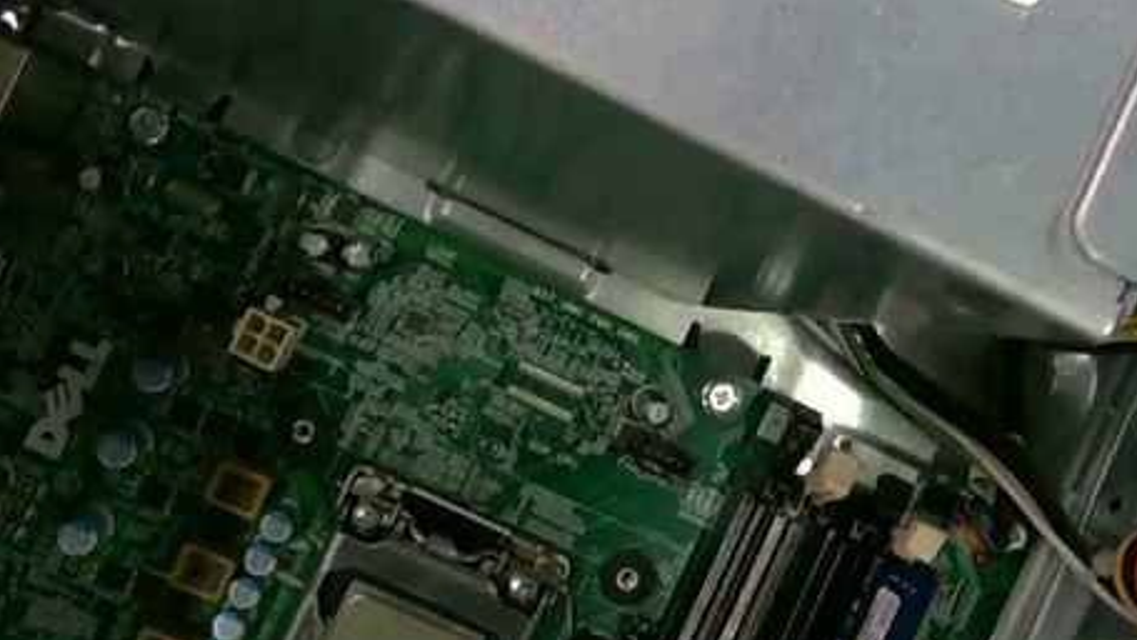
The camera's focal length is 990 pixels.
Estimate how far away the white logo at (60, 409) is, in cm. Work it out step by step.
Actual span ≈ 2.5 cm
Edges: (39, 454), (91, 346)
Apparent span = √((91 - 39)² + (454 - 346)²) = 120 px
Distance from the camera = focal length × actual span / apparent span = 990 × 2.5 / 120 = 20.6 cm
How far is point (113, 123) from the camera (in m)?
0.203
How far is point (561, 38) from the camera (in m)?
0.069
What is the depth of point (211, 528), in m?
0.204
